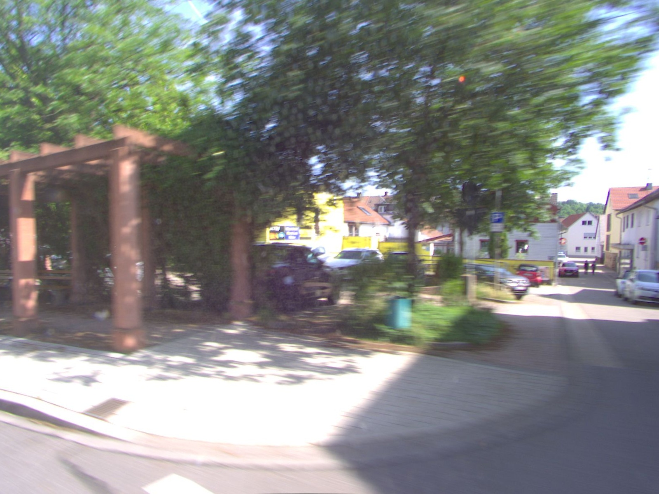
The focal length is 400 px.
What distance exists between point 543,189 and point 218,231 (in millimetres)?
14377

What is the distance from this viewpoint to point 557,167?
9.35 m

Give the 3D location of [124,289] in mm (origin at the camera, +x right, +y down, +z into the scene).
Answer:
(-5387, 1072, 10276)

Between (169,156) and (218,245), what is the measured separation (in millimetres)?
1928

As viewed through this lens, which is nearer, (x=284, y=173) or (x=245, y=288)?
(x=284, y=173)

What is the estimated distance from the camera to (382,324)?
7.12m

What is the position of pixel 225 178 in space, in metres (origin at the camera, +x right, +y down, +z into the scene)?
(-1.84, -1.16, 7.04)

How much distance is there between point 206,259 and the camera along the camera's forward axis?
8.23m

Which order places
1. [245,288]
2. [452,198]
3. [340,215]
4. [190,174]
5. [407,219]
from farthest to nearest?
[340,215] > [407,219] > [452,198] > [245,288] > [190,174]

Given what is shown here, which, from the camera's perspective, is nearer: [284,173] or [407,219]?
[284,173]

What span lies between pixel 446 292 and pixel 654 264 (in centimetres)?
2585

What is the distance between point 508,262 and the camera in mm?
33450

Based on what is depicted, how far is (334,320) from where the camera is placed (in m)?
7.42

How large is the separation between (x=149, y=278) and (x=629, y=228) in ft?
152

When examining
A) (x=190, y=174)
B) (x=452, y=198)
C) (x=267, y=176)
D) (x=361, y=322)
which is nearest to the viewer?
(x=190, y=174)

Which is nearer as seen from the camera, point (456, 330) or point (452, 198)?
point (456, 330)

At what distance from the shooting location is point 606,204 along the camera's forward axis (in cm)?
6272

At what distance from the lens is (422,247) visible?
36361 millimetres

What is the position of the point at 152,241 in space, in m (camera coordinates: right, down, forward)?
(-3.96, -0.13, 8.78)

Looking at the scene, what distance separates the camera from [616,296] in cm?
2057

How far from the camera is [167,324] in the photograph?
7346 millimetres

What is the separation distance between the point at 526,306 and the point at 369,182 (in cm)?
945

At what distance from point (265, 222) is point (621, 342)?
7445mm
